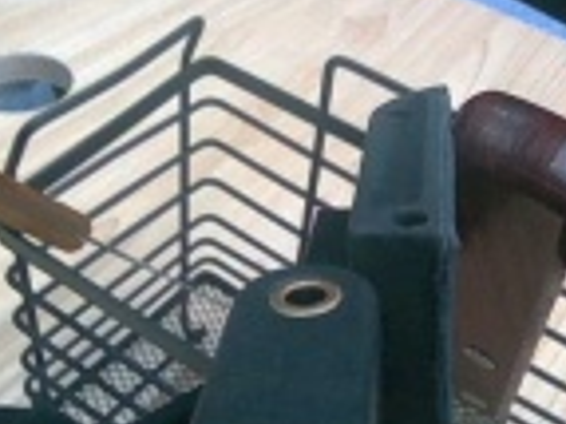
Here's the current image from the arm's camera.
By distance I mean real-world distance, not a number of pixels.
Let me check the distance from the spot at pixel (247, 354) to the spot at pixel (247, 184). 345 millimetres
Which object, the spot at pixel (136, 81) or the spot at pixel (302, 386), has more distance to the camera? the spot at pixel (136, 81)
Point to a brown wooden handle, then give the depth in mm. (528, 196), 94 millimetres
